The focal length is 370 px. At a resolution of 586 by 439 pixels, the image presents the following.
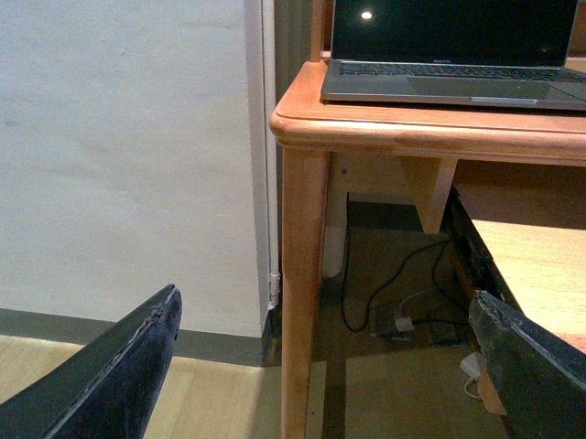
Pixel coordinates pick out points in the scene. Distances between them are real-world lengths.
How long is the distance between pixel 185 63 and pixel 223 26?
8.5 cm

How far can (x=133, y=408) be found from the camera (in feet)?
0.251

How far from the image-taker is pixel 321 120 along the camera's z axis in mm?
299

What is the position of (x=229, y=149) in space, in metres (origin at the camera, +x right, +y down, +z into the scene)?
(-0.112, -0.133, 0.647)

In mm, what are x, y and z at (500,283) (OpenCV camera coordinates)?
(140, 40, 245)

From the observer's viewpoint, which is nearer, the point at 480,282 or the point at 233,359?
the point at 480,282

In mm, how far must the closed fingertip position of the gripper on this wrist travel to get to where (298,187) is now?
244

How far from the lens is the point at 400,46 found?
504 millimetres

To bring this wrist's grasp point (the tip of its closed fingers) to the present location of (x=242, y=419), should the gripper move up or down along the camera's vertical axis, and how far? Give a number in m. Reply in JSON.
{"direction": "down", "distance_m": 0.434}

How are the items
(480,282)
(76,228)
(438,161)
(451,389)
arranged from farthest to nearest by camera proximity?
(451,389), (76,228), (438,161), (480,282)

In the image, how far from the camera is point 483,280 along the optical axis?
26.1cm

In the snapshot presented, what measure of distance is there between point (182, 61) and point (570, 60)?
0.631m

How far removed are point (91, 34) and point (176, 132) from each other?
0.625ft

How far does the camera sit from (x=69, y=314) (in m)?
0.949

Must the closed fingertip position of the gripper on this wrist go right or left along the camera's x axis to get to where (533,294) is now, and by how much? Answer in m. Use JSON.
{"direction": "right", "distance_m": 0.149}

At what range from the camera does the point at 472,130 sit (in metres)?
0.285

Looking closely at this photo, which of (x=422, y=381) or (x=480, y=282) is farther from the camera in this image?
(x=422, y=381)

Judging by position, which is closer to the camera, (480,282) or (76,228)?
(480,282)

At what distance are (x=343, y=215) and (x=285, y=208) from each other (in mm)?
605

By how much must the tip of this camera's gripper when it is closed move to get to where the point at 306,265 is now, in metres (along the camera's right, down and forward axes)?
(0.006, 0.022, 0.286)

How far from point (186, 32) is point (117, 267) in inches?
21.17

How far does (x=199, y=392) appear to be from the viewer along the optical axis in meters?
0.906

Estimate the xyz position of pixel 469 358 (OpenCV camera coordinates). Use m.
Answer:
(0.479, 0.365, 0.982)

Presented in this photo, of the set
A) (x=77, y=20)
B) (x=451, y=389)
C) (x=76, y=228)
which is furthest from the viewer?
(x=451, y=389)

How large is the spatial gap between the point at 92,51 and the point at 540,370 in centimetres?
69.9

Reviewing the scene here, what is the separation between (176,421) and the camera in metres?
0.843

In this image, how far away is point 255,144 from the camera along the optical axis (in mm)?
659
